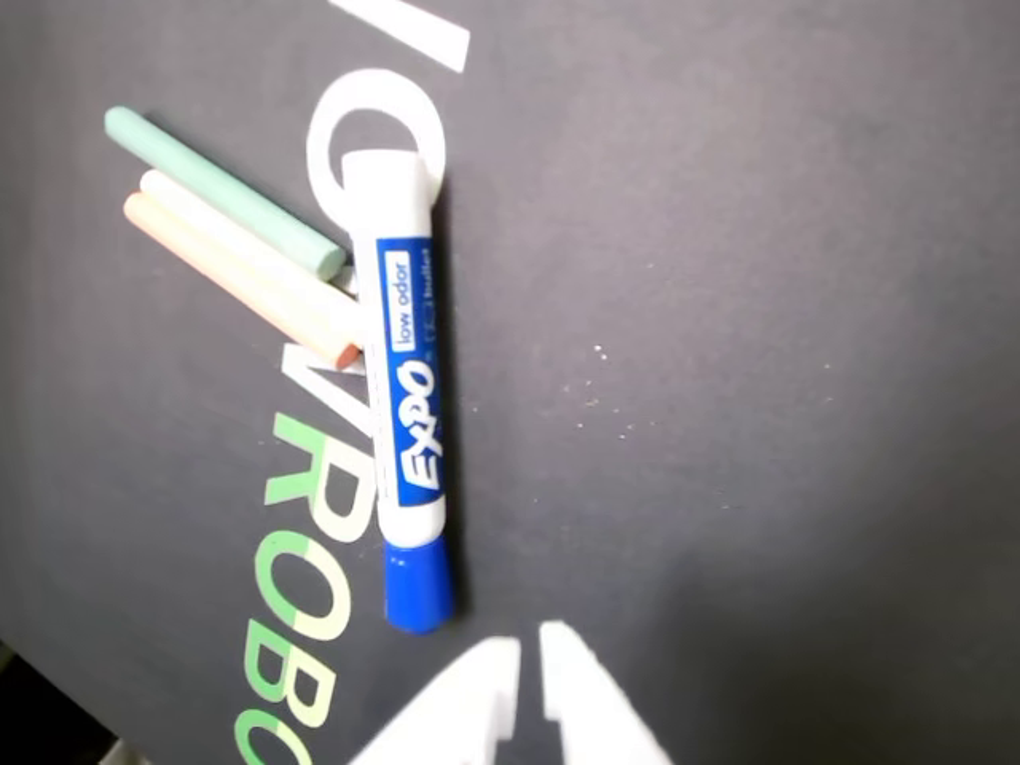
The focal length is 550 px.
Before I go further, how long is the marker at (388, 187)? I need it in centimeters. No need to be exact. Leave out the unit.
12
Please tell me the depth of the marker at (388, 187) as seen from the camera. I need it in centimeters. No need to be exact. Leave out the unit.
12
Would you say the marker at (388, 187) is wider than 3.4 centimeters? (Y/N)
N
